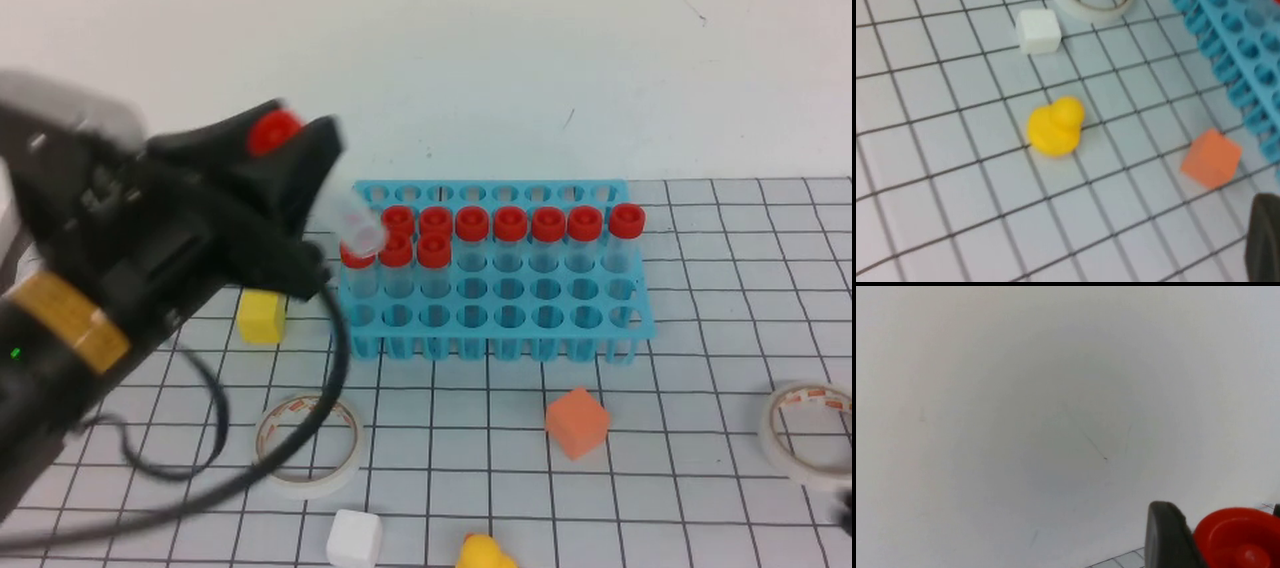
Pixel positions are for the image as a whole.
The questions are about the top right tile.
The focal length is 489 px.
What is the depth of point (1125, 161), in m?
0.444
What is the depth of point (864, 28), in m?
0.427
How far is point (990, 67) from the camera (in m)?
0.448
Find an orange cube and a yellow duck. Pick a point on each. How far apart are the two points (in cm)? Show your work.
Orange cube: pixel (1211, 157), depth ≈ 42.9 cm
Yellow duck: pixel (1054, 128), depth ≈ 40.9 cm
Gap across the image ≈ 13.8 cm
Depth gap = 42.9 - 40.9 = 2.0 cm
Straight-line distance = sqrt(gap across the image^2 + depth gap^2) = sqrt(13.8^2 + 2.0^2) = 13.9 cm
